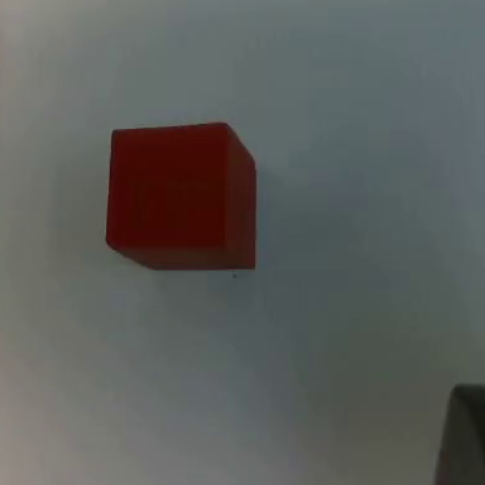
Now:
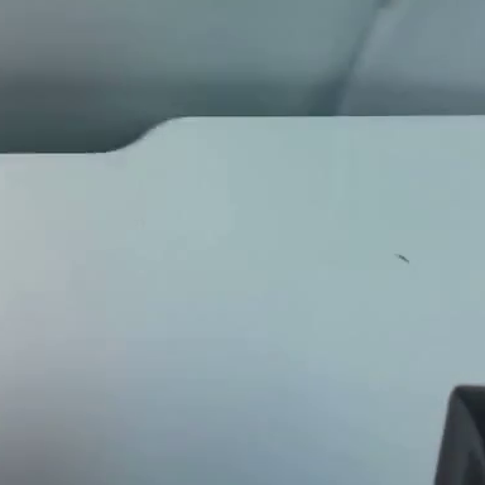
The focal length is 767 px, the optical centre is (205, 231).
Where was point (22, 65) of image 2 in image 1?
out of view
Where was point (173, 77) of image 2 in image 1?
out of view
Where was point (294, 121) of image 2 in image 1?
out of view
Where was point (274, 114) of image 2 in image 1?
out of view
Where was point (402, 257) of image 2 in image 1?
out of view
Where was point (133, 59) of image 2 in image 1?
out of view
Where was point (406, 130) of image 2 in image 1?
out of view
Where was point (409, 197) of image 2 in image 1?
out of view
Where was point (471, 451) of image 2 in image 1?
on the gripper
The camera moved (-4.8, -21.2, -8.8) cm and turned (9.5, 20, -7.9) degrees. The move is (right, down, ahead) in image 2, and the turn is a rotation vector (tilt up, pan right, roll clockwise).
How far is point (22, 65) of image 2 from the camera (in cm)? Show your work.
In image 1: out of view, so can't triangulate
Depth by eye ≈ 55.7 cm
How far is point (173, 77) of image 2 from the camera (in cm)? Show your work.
In image 1: out of view, so can't triangulate
Depth by eye ≈ 57.4 cm
